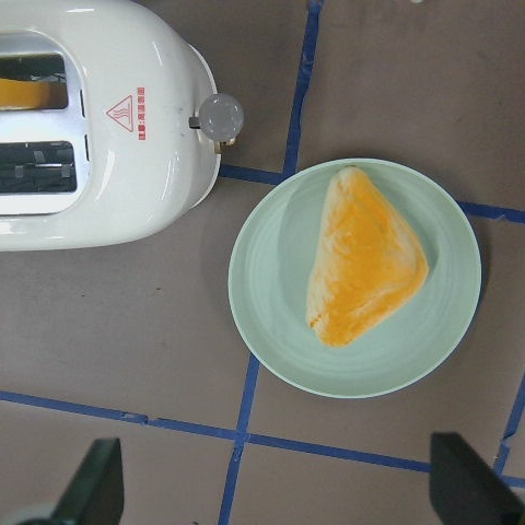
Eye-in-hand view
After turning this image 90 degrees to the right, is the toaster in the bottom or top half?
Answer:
top
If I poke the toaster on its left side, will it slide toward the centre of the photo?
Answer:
yes
